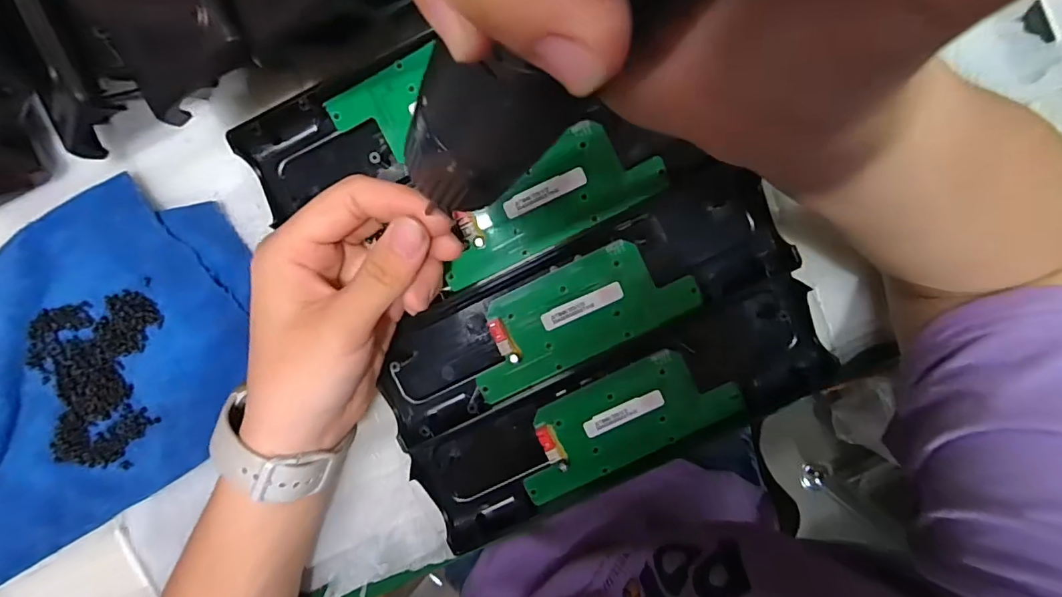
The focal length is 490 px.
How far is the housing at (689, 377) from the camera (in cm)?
28.4
